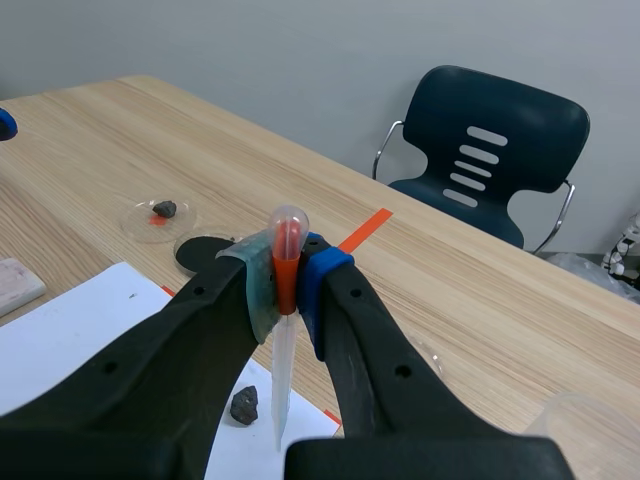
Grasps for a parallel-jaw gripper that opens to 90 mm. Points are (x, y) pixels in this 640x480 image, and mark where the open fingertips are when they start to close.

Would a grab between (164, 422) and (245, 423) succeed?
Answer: No

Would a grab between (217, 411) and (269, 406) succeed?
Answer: Yes

